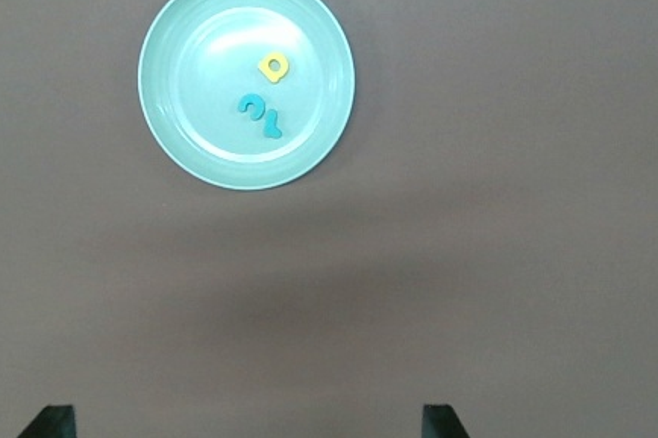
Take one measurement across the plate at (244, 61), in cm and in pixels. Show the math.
True size ≈ 19.7 cm
Opposite edges: (138, 79), (354, 79)
Size in pixels = 354 - 138 = 216 px
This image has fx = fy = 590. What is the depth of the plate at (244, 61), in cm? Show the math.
Distance = focal length × true size / size in pixels = 590 × 19.7 / 216 = 53.8 cm
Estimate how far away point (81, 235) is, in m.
0.596
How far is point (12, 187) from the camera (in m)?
0.588
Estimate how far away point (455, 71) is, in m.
0.551
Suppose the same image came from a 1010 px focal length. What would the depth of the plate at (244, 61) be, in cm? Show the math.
Distance = focal length × true size / size in pixels = 1010 × 19.7 / 216 = 92.1 cm
